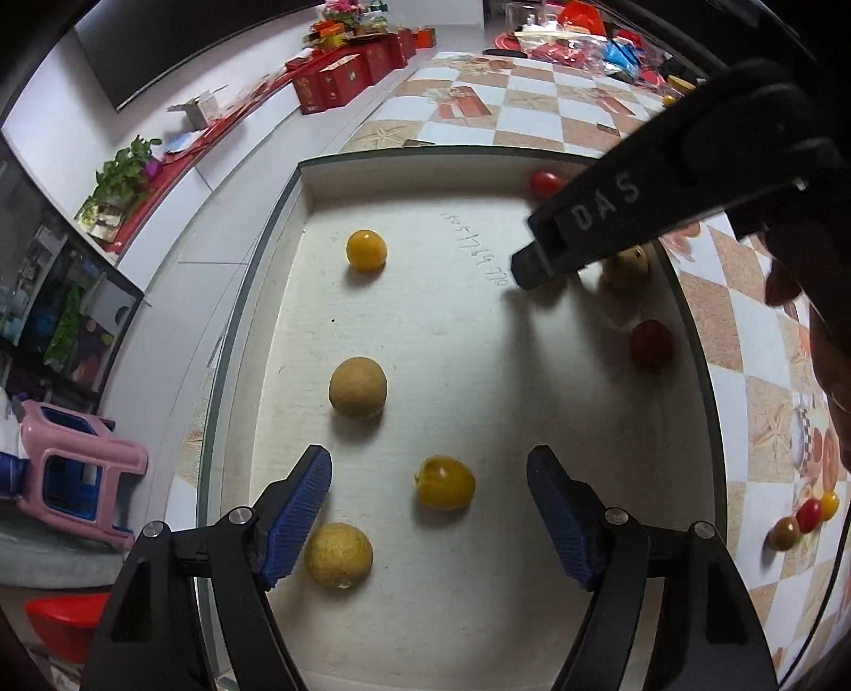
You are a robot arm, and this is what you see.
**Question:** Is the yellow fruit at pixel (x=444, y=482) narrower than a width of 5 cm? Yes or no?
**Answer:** Yes

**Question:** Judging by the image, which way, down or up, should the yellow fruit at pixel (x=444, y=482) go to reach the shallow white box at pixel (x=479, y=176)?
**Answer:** up

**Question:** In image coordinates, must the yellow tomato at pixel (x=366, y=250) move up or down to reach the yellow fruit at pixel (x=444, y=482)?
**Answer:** down

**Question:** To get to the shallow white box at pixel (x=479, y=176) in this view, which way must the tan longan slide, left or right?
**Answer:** right

